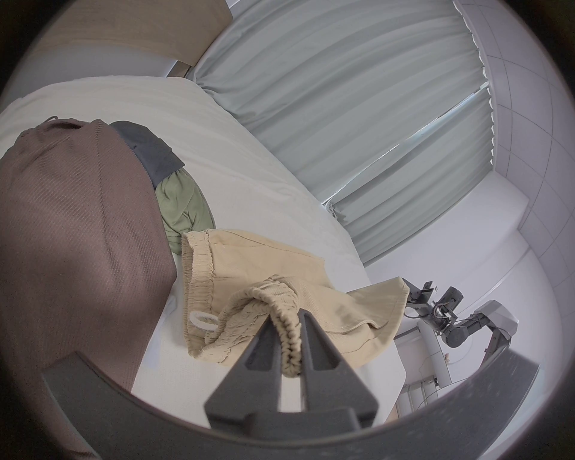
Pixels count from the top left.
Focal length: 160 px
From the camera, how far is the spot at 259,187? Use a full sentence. The spot at 259,187 lies at roughly 51.2 cm from the camera.
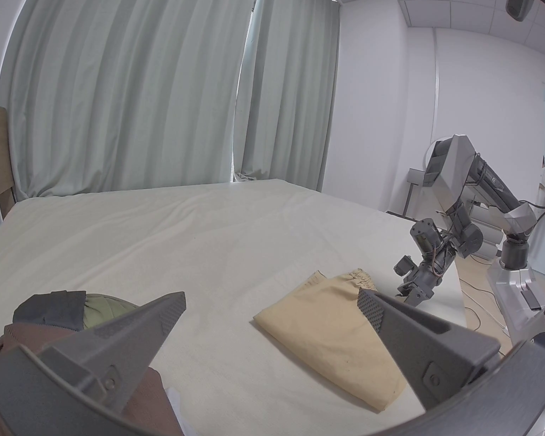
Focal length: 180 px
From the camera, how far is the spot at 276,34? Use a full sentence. The spot at 276,34 lies at roughly 109.2 cm from the camera.
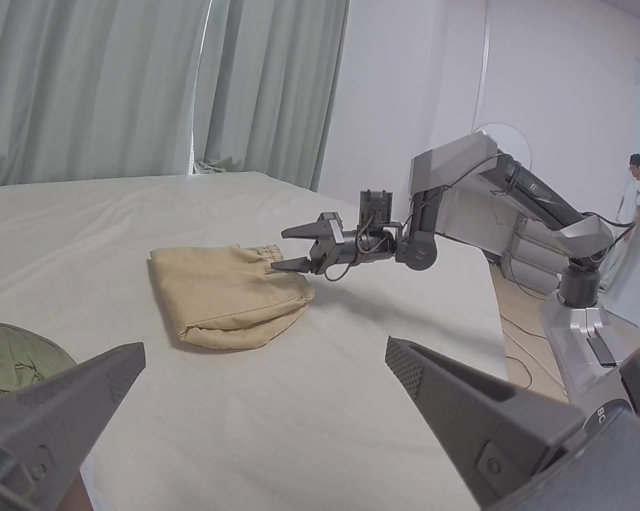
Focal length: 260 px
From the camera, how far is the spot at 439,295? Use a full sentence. The spot at 439,295 lies at roughly 64.8 cm from the camera.
